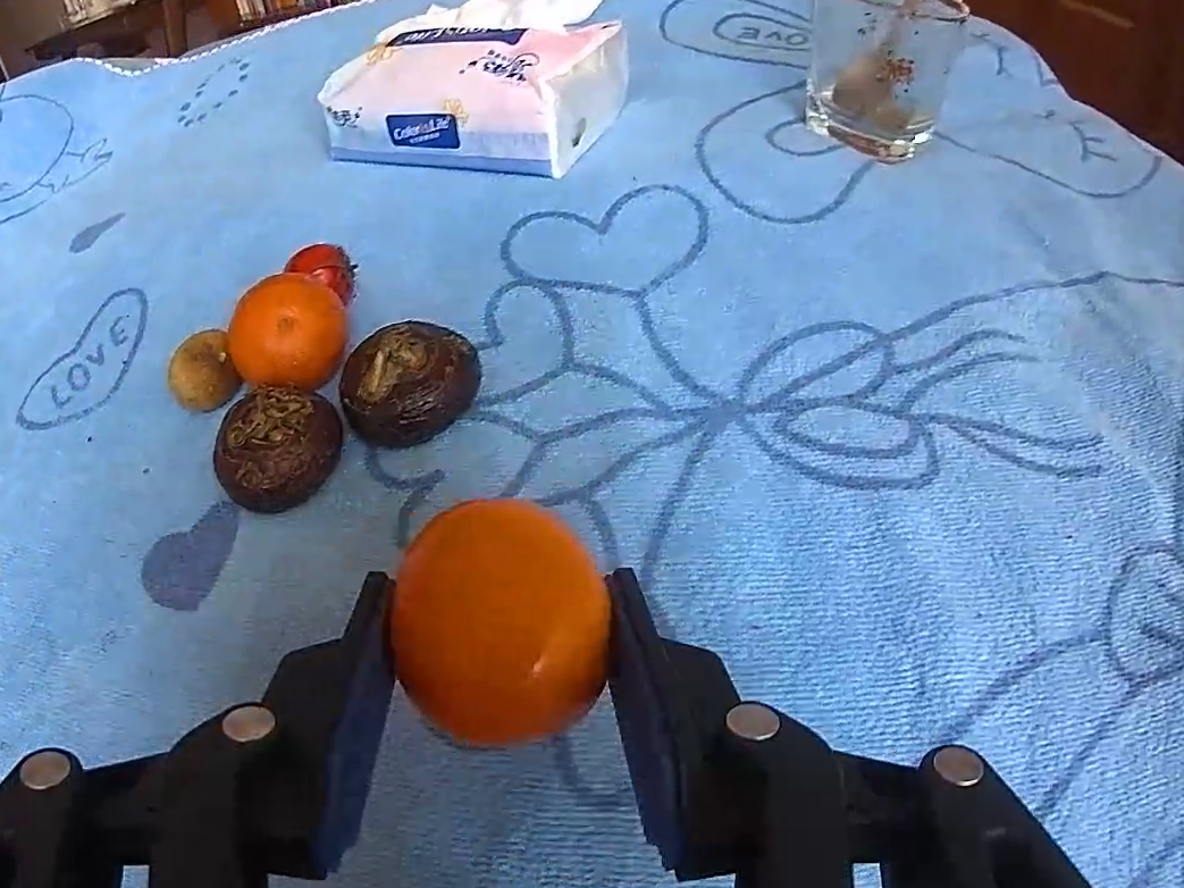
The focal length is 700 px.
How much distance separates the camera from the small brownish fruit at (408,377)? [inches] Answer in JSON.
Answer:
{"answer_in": 8}
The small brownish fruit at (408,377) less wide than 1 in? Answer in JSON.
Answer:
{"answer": false}
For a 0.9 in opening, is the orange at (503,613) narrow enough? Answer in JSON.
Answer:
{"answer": false}
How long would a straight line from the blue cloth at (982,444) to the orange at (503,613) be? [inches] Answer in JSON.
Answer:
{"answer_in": 6}
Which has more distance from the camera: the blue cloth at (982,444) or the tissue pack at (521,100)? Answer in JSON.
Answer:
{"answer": "tissue pack"}
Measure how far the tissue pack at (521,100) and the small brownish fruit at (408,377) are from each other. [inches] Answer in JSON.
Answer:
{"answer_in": 5}
